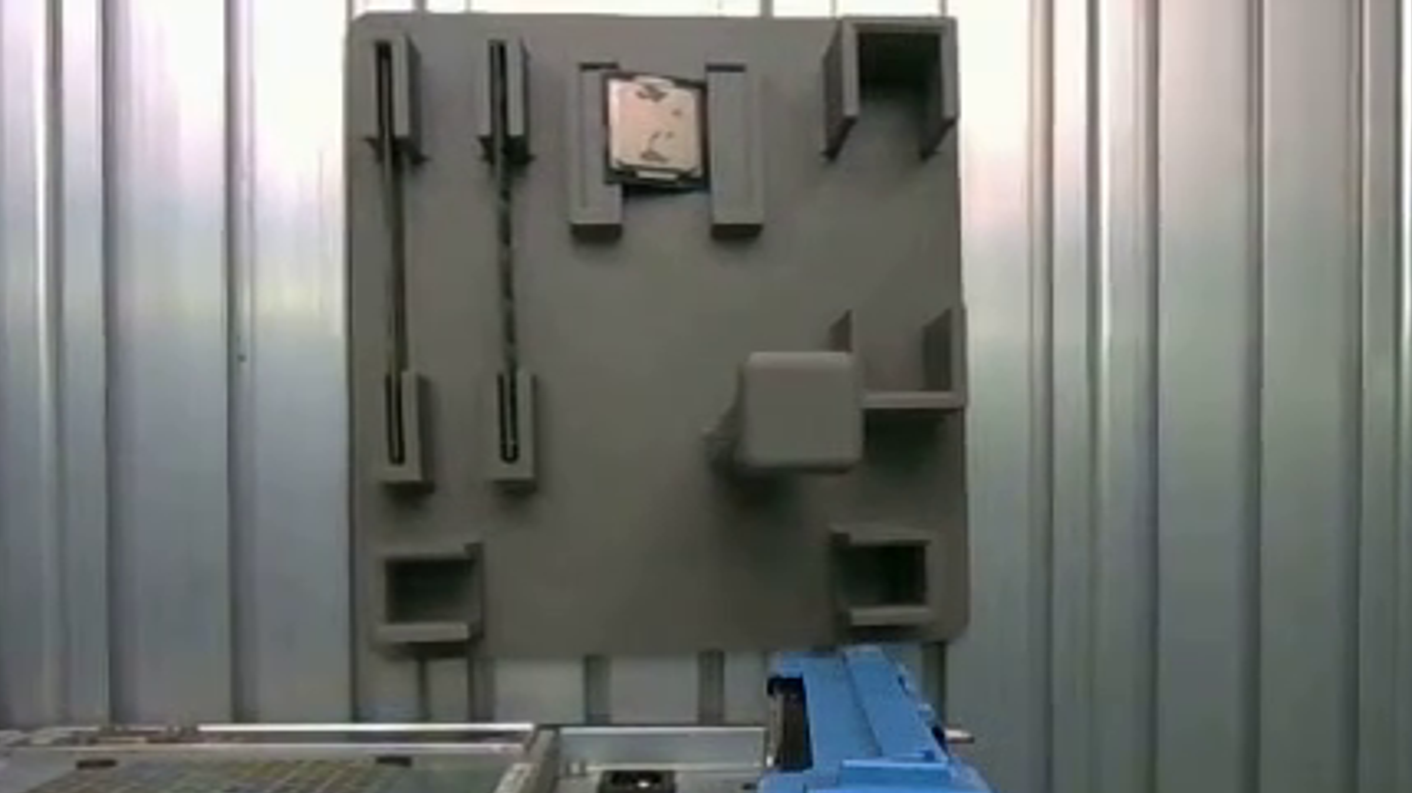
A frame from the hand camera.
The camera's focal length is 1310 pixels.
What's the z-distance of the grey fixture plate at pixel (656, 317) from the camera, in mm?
Approx. 446 millimeters

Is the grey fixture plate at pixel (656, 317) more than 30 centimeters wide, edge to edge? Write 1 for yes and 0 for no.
0

